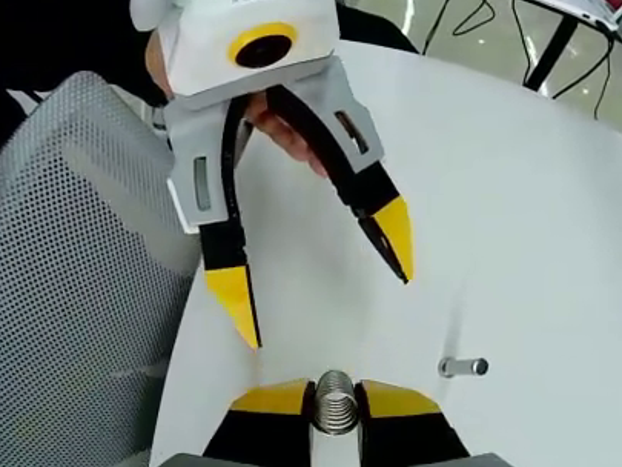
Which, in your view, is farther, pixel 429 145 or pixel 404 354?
pixel 429 145

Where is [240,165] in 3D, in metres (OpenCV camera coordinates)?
(-0.070, -0.068, 0.313)

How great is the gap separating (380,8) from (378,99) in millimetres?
1926

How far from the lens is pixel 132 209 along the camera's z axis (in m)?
0.221

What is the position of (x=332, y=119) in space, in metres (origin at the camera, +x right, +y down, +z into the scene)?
(0.011, -0.058, 0.158)

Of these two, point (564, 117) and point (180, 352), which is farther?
point (564, 117)

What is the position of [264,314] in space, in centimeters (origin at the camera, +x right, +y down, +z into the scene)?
(-3.6, 6.3, 24.8)

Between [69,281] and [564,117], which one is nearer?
[69,281]

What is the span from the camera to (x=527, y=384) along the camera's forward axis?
0.213m

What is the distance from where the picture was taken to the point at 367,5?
1737 mm

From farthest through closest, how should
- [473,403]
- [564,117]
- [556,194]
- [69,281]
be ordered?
[564,117], [556,194], [473,403], [69,281]

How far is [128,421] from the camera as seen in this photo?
0.711 ft

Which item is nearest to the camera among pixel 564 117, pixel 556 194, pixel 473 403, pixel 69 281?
pixel 69 281

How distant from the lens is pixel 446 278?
0.848 ft

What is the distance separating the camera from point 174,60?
0.327 feet

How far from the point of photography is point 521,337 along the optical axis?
0.764 ft

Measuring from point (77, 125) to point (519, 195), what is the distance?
0.398m

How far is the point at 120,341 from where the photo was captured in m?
0.218

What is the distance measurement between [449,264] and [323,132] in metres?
0.171

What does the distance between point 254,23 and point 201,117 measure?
6.1 cm

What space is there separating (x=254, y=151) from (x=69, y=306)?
22.3cm

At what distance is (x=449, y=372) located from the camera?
0.218 meters

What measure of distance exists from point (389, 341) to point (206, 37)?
9.02 inches
